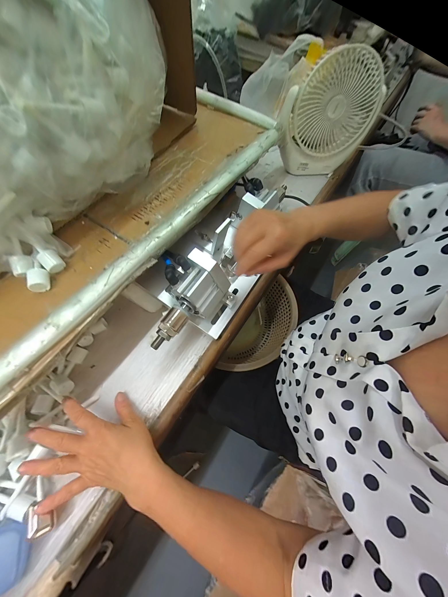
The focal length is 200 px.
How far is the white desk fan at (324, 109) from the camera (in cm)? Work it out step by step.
Edges: (381, 61), (282, 161)
True size ≈ 29.0 cm
Size in the image = √((381 − 282)² + (161 − 61)²) = 141 px
Depth = focal length × true size ÷ size in the image = 200 × 29.0 ÷ 141 = 41.1 cm
